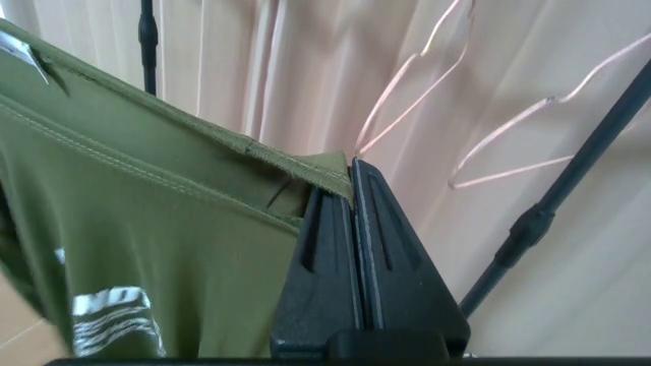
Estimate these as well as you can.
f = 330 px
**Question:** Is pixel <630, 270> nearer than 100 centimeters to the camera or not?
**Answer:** yep

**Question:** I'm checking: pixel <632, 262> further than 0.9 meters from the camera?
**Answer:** nope

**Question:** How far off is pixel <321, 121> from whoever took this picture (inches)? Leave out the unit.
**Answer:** 29.6

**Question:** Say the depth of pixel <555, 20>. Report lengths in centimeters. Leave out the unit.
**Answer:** 49.1

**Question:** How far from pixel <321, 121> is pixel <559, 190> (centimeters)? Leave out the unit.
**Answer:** 49.6

